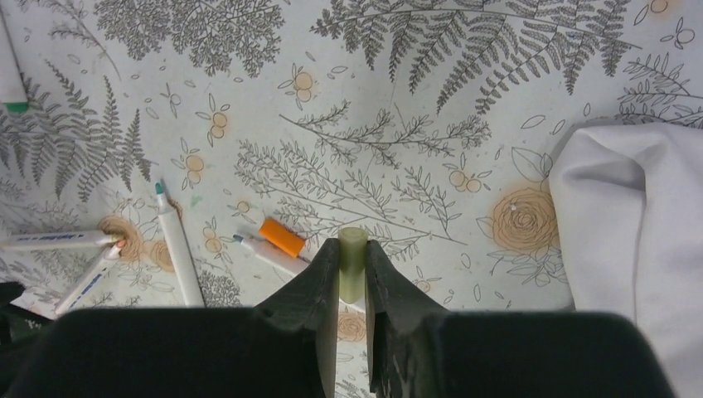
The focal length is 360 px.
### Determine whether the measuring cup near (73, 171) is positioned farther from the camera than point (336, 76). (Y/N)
I'd need a view that shows the measuring cup, and this one doesn't.

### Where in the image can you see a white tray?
I can't see the white tray here.

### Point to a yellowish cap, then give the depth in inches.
(352, 242), 5.5 in

